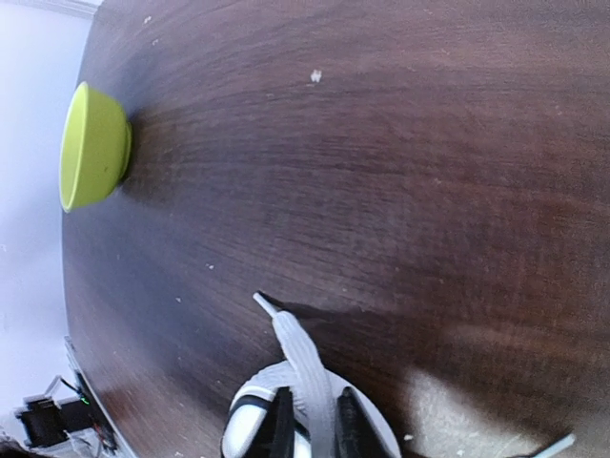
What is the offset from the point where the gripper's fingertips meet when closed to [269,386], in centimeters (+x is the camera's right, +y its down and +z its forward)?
(-1.6, 0.2, 1.2)

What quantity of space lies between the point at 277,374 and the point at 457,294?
0.224ft

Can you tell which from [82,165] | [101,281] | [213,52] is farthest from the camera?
[101,281]

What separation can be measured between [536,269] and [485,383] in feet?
0.133

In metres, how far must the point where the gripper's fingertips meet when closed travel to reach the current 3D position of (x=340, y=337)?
0.034

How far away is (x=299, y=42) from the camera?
5.16 inches

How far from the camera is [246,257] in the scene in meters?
0.154

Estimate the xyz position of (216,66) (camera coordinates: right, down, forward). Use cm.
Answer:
(-5.5, -9.5, 17.0)

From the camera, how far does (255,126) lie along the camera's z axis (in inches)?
5.84

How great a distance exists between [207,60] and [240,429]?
7.79 inches

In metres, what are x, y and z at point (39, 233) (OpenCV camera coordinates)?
(-0.526, 0.012, 0.476)

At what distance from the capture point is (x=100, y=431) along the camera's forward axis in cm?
41.2

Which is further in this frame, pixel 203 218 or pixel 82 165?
pixel 82 165

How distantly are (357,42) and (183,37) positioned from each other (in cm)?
15.5

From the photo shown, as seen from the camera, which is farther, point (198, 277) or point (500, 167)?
point (198, 277)

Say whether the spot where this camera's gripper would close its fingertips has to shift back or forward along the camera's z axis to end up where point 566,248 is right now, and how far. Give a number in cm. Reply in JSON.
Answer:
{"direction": "back", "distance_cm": 1.9}

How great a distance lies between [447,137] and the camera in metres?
0.095

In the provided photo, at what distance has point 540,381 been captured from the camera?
75 millimetres

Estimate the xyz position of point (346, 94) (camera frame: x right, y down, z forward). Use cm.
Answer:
(1.4, -5.1, 11.7)

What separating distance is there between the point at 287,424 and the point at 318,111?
11.2 cm

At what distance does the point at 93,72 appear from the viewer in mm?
377

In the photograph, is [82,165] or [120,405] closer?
[82,165]

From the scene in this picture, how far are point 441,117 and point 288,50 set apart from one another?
3.19 inches

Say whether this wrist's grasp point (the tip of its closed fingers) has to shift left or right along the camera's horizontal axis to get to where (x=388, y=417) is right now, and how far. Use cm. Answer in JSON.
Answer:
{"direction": "right", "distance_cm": 2.9}

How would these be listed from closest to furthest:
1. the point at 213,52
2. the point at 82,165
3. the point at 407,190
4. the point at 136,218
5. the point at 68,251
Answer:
the point at 407,190, the point at 213,52, the point at 82,165, the point at 136,218, the point at 68,251

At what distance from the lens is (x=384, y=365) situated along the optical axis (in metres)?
0.110

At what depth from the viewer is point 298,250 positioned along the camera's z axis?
0.440ft
